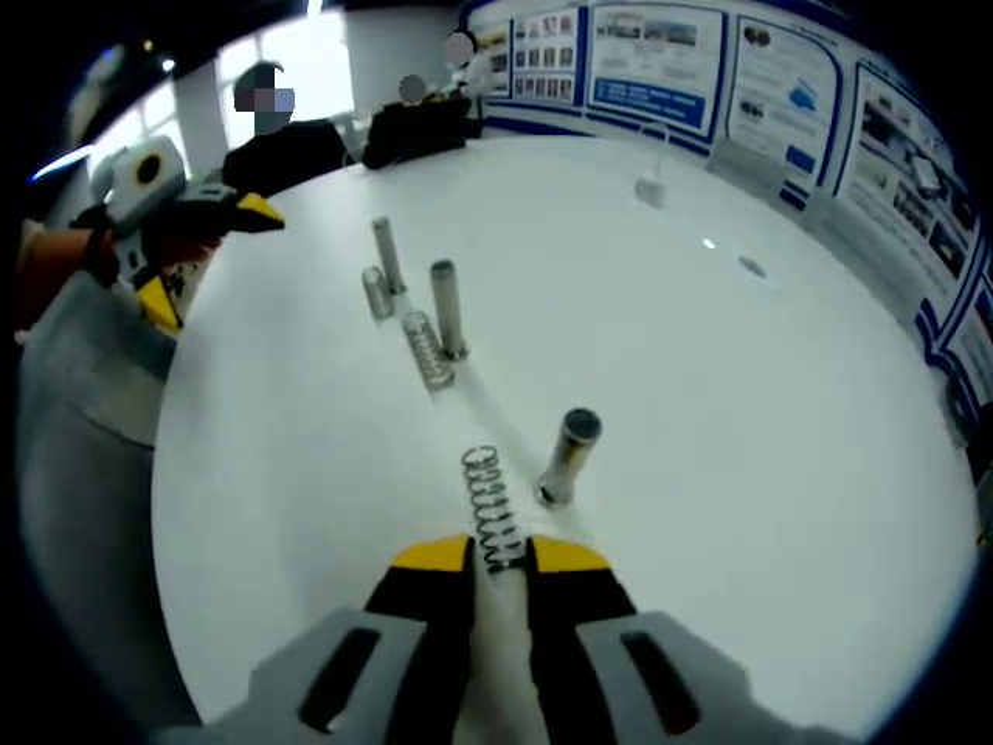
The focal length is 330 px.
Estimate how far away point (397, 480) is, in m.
0.14
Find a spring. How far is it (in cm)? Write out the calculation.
Location: (486, 491)
Opposite edges: (474, 515), (510, 504)
Size in the image = √((510 − 474)² + (515 − 504)²) = 38 px
True size ≈ 1.6 cm
Distance = focal length × true size ÷ size in the image = 330 × 1.6 ÷ 38 = 13.9 cm
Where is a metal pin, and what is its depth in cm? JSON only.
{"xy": [567, 453], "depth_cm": 9.6}
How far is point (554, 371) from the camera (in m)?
0.18
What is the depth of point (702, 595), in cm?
10.1
